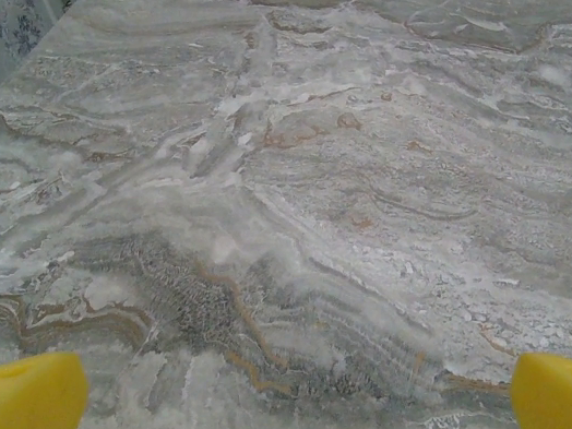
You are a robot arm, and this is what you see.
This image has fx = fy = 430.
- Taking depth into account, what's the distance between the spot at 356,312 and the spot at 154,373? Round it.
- 3 inches or so.
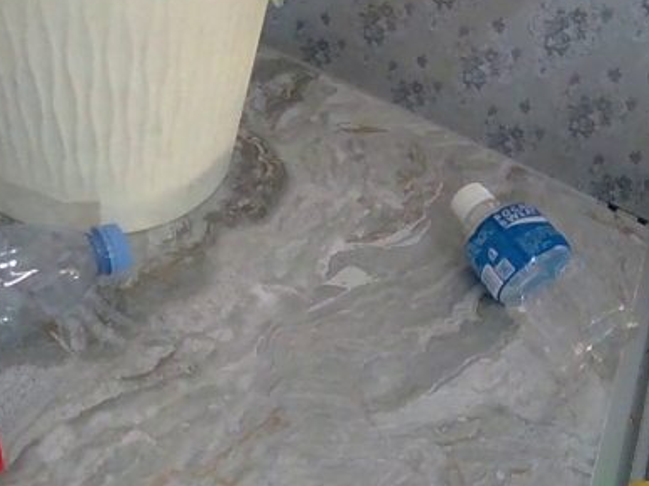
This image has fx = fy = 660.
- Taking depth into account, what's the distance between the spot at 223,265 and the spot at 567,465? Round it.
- 10 inches or so.
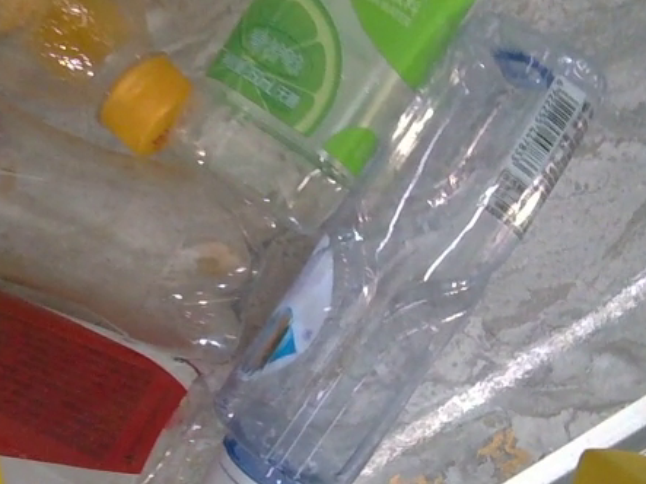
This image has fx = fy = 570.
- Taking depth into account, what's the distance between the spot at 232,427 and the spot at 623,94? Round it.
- 7 inches or so.
